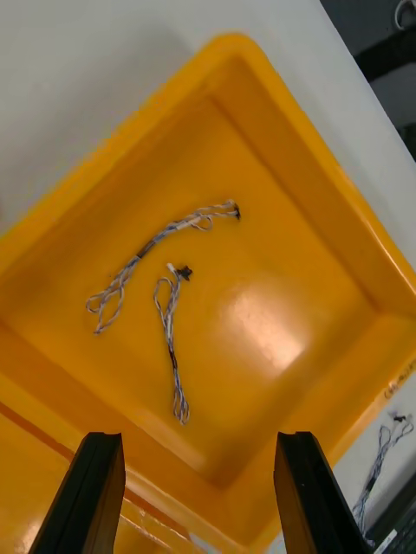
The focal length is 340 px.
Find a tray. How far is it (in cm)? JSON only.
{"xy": [308, 305], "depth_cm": 36.8}
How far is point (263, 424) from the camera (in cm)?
37.1
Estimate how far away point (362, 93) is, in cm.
35.7
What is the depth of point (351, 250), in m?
0.35
